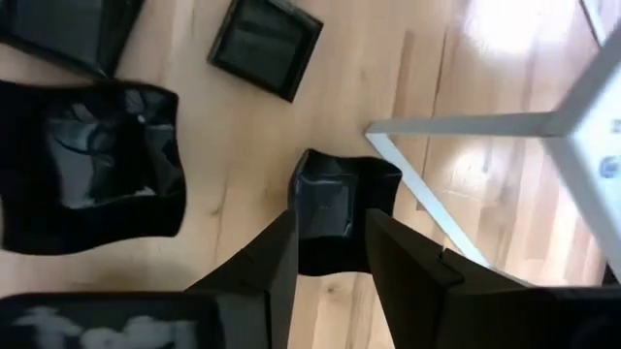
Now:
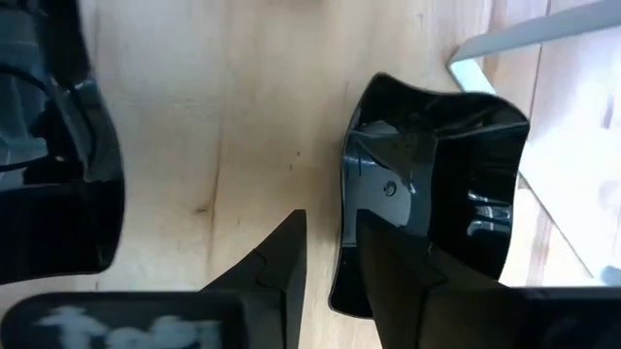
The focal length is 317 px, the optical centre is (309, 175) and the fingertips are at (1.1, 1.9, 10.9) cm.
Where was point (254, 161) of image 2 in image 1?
[245, 186]
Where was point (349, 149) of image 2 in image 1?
[297, 182]
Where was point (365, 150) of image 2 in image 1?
[306, 184]
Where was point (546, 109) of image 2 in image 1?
[437, 159]
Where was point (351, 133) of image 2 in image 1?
[298, 175]
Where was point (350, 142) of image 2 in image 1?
[298, 180]
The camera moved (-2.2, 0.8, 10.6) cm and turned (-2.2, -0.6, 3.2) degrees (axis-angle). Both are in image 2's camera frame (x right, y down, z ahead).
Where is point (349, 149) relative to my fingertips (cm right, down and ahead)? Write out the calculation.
Same point in image 1: (297, 182)
Lens distortion: small
Corrected for the turn = (297, 182) rotated by (2.2, 0.6, -3.2) degrees = (300, 170)
Shift in x = 300 - 349 = -49 px
Pixels from centre = 300 - 309 = -9 px
Depth = (focal length * move right - pixels from centre * move ahead) / shift = (317 * (-2.2) - (-9) * 10.6) / (-49) = (-697.4 - (-95.4)) / (-49) = -602 / (-49) = 12.3 cm
Right of the camera = (x - centre x) * depth / focal length = (349 - 309) * 12.3 / 317 = 1.6 cm
Down from the camera = (y - centre y) * depth / focal length = (149 - 175) * 12.3 / 317 = -1.0 cm
Offset = (right, down, depth) - fingertips = (1.6, -1.0, 12.3) - (1.1, 1.9, 10.9) = (0.5, -2.9, 1.4) cm
Between the fingers? no
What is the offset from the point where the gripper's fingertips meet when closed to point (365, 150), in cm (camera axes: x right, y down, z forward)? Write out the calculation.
Same point in image 1: (306, 184)
Lens distortion: small
Corrected for the turn = (306, 184) rotated by (2.2, 0.6, -3.2) degrees = (309, 172)
Shift in x = 309 - 365 = -56 px
Pixels from centre = 309 - 309 = 0 px
Depth = (focal length * move right - pixels from centre * move ahead) / shift = (317 * (-2.2) - 0 * 10.6) / (-56) = (-697.4 - 0) / (-56) = -697.4 / (-56) = 12.5 cm
Right of the camera = (x - centre x) * depth / focal length = (365 - 309) * 12.5 / 317 = 2.2 cm
Down from the camera = (y - centre y) * depth / focal length = (150 - 175) * 12.5 / 317 = -1.0 cm
Offset = (right, down, depth) - fingertips = (2.2, -1.0, 12.5) - (1.1, 1.9, 10.9) = (1.1, -2.9, 1.6) cm
Between the fingers? no
